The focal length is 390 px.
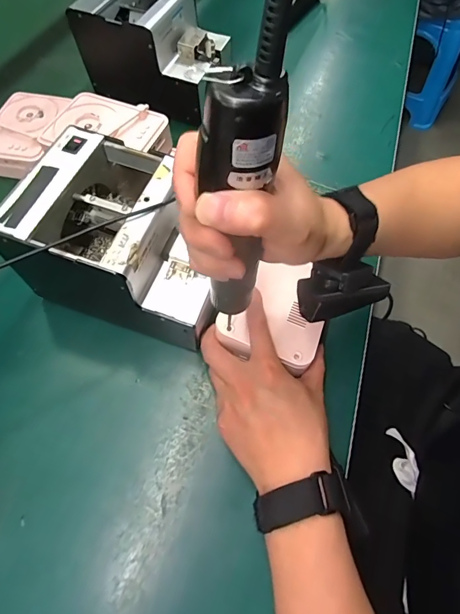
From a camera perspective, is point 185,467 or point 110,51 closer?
point 185,467

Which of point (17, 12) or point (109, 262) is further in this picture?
point (17, 12)

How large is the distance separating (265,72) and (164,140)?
1.092 ft

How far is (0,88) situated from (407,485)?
83.4cm

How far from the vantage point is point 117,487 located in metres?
0.399

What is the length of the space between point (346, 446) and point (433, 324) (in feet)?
3.401

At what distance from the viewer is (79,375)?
42.8 cm

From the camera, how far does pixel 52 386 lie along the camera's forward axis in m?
0.425

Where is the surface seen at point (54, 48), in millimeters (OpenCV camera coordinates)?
(-314, -459, 634)

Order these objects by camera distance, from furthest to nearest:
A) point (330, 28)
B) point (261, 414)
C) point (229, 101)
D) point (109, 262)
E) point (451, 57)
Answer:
1. point (451, 57)
2. point (330, 28)
3. point (261, 414)
4. point (109, 262)
5. point (229, 101)

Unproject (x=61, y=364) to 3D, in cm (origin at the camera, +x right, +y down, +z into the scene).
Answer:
(-16.4, 4.8, 43.0)

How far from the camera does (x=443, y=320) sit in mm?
1245

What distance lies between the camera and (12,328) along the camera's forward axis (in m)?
0.437

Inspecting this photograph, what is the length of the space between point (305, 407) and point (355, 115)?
47.5 cm

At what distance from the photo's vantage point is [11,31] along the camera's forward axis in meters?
0.696

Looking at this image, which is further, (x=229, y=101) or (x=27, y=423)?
(x=27, y=423)

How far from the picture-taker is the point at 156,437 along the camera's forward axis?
413 mm

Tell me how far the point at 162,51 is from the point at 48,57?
30.5cm

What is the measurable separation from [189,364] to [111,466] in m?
0.106

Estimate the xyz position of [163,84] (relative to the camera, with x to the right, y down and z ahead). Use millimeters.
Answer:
(-95, -312, 501)

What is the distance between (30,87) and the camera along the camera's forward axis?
2.145 feet

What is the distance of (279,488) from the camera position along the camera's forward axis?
1.082ft

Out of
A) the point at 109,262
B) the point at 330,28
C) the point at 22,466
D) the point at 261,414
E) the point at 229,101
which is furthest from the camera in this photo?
the point at 330,28
